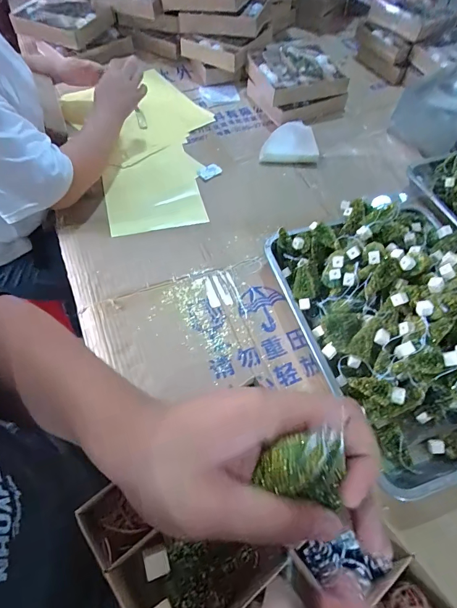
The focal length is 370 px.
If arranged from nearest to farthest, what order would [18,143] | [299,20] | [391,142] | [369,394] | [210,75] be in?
[369,394], [18,143], [391,142], [210,75], [299,20]

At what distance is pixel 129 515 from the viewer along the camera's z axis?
25.1 cm

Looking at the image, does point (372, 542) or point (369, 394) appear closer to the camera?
point (372, 542)

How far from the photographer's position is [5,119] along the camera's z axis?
546 millimetres

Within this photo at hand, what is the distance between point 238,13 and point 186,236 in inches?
23.22

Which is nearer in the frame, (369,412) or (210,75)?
(369,412)

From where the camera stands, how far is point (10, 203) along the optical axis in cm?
64.0

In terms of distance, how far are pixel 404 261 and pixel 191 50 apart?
812 millimetres

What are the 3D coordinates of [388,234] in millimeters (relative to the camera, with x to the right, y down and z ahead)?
(251, -110, 576)

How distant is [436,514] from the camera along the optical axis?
18.85 inches

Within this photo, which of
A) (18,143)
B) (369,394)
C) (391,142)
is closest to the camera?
(369,394)

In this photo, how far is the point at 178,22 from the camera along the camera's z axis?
915 millimetres

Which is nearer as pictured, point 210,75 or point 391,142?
point 391,142

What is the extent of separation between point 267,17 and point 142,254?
0.763m

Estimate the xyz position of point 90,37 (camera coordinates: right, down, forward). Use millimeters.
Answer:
(-353, -683, 937)

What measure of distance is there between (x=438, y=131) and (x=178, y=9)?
0.678 m

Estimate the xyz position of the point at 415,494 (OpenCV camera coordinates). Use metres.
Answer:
(0.229, 0.233, 0.448)

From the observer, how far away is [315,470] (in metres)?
0.165

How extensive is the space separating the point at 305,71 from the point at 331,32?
51.7 centimetres

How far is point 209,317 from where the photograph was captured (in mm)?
609

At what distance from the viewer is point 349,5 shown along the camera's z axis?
3.927 feet

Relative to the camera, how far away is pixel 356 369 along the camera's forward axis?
53.4 centimetres
